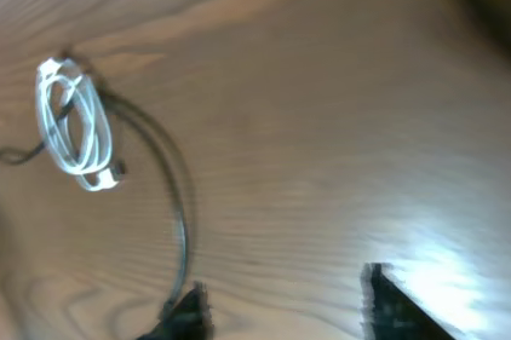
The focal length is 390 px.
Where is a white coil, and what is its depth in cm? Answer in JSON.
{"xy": [84, 161], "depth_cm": 33.3}
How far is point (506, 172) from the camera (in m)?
0.15
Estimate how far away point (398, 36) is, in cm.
16.5
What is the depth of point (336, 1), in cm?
17.8
